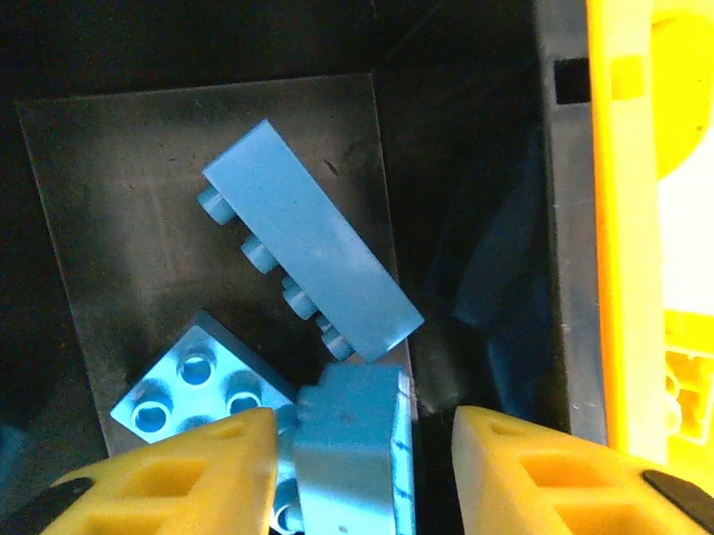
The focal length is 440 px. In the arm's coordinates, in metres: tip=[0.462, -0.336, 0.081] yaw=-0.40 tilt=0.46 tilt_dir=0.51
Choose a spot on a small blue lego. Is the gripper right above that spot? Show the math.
Small blue lego: pixel (348, 450)
Going straight down, the gripper lands at: (364, 430)
Error right in the picture ≈ -0.005 m
Error up in the picture ≈ -0.001 m
Picture right, in the arm's axes = (cos(yaw), sin(yaw)) = (cos(-0.40), sin(-0.40)) = (0.921, -0.389)
Picture up, in the arm's axes = (-sin(yaw), cos(yaw)) = (0.389, 0.921)
Move = error right × picture right + error up × picture up = -0.005 × (0.921, -0.389) + (-0.001) × (0.389, 0.921) = (-0.005, 0.001) m
Goal = tip + move = (0.462, -0.336) + (-0.005, 0.001) = (0.457, -0.335) m
Distance to move = √((-0.005)² + 0.001²) = 0.005 m
Lined up (within 0.02 m)? 0.005 < 0.02, so yes
